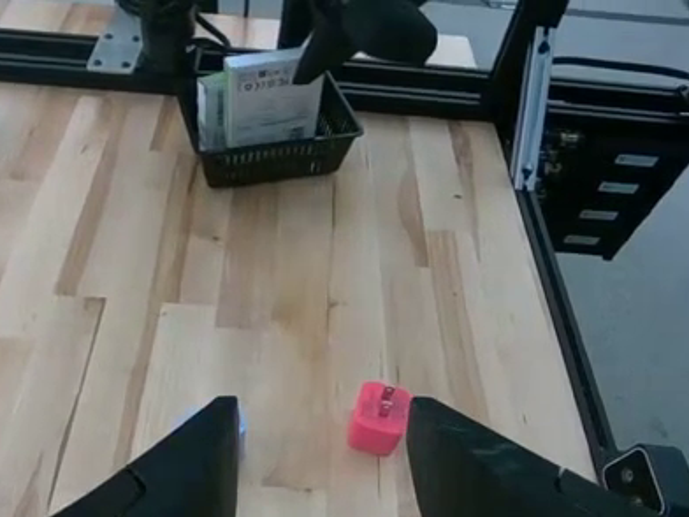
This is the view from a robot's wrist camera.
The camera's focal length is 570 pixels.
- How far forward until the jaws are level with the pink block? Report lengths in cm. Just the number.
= 23.0
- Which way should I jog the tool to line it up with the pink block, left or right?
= right
